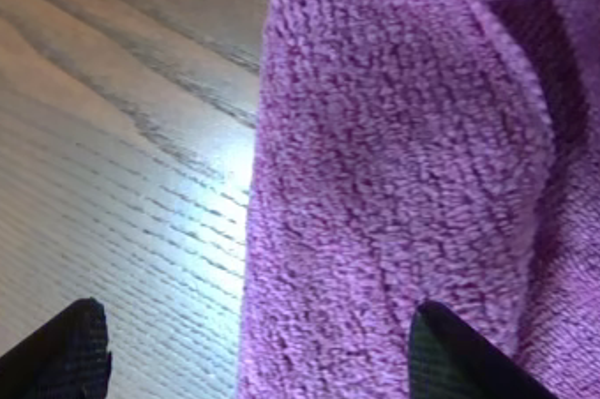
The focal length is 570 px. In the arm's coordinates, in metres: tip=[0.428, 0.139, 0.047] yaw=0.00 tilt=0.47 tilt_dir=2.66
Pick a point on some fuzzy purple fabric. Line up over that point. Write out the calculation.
Fuzzy purple fabric: at (539, 150)
Where the gripper would land: (333, 244)
Offset right in the image ≈ 0.041 m
Offset up in the image ≈ 0.027 m
Image right, in the arm's axes = (cos(yaw), sin(yaw)) = (cos(0.00), sin(0.00)) = (1.000, 0.000)
Image up, in the arm's axes = (-sin(yaw), cos(yaw)) = (0.000, 1.000)
Move = offset right × image right + offset up × image up = 0.041 × (1.000, 0.000) + 0.027 × (0.000, 1.000) = (0.041, 0.027) m
Goal = tip + move = (0.428, 0.139) + (0.041, 0.027) = (0.469, 0.166) m
Distance to move = √(0.041² + 0.027²) = 0.049 m
Lined up before the move (within 0.02 m)? 0.049 ≥ 0.02, so no
